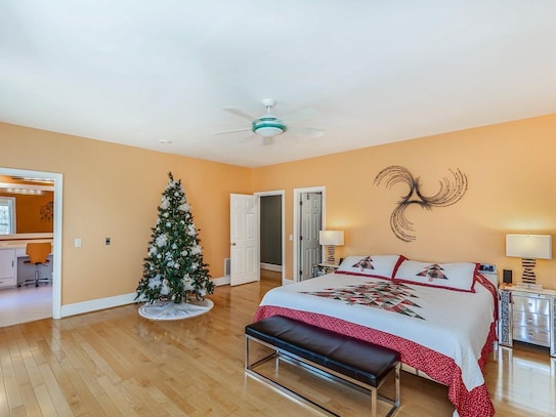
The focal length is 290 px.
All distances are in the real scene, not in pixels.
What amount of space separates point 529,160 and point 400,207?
1.67 m

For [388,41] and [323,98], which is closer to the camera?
[388,41]

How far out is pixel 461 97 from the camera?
315 centimetres

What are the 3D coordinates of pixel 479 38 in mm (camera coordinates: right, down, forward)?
(1432, -1209, 2133)

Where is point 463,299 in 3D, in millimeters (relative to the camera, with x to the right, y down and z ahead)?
(1963, 970, 3148)

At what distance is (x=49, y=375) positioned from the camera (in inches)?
107

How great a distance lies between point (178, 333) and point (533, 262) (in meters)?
4.54

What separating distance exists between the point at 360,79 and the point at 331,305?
7.14ft

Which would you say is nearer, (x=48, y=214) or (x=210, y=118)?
(x=210, y=118)

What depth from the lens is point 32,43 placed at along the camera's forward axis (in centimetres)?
214

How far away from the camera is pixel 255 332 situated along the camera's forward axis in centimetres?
280

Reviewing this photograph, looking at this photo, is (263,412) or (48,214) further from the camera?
(48,214)

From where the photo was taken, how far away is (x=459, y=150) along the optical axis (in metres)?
4.27

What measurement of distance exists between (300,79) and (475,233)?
328cm

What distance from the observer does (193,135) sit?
4.45 metres

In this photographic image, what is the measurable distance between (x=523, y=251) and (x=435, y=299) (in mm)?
1317

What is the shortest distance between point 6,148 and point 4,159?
16cm

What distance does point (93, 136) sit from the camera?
4549 mm

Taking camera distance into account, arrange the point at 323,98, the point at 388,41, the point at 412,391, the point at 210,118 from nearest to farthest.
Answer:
1. the point at 388,41
2. the point at 412,391
3. the point at 323,98
4. the point at 210,118

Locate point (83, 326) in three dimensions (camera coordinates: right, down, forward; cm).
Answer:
(-269, 163, 396)

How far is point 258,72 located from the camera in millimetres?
2551

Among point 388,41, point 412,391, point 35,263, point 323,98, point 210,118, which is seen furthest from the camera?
point 35,263

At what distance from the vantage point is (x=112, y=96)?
306cm
